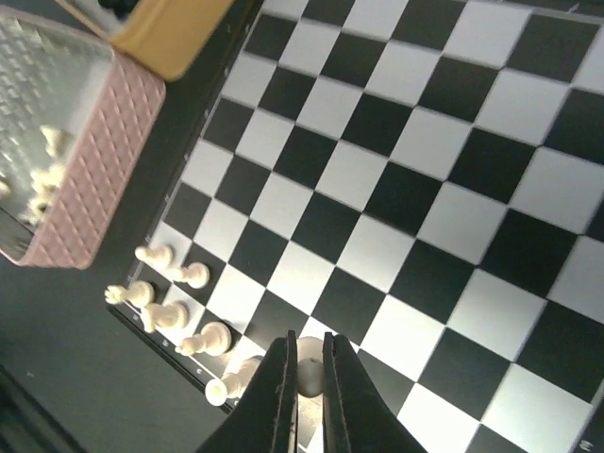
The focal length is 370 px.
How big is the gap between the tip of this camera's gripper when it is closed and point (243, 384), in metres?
0.115

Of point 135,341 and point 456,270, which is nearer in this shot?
point 456,270

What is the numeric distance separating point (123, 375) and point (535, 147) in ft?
0.981

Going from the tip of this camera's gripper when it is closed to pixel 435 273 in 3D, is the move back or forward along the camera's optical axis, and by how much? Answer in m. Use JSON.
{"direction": "forward", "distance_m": 0.087}

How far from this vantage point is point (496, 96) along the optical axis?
183 millimetres

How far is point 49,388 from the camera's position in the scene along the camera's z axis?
0.980 feet

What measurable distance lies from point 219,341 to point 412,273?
4.58 inches

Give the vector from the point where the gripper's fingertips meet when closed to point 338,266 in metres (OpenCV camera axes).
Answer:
(0.019, -0.012, 0.107)

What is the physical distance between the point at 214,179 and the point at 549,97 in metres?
0.190

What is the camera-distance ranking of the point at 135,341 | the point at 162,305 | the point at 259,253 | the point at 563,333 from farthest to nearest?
the point at 135,341 → the point at 162,305 → the point at 259,253 → the point at 563,333

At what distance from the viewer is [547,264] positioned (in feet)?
0.542

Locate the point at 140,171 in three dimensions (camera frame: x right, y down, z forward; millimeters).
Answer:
(-125, -45, 292)

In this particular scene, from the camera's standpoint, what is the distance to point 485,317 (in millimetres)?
172

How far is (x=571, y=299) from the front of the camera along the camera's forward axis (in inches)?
6.30

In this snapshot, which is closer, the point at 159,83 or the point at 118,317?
the point at 118,317

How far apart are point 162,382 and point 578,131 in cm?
28.4

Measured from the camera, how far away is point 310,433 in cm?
19.6

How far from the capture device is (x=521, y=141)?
0.577 ft

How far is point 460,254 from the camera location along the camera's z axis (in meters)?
0.180

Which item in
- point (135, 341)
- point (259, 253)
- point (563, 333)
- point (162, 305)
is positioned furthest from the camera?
point (135, 341)

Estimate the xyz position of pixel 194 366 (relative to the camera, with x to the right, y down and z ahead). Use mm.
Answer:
(-65, 87, 230)

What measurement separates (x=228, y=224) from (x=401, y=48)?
14.4 cm

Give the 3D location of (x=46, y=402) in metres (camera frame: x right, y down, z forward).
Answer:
(-0.205, 0.143, 0.297)

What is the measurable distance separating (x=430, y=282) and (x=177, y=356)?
6.38 inches

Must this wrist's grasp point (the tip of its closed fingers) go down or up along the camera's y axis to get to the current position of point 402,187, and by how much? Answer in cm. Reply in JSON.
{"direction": "up", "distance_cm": 5.4}

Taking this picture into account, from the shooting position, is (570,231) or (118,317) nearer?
(570,231)

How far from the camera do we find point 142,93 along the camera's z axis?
0.905 ft
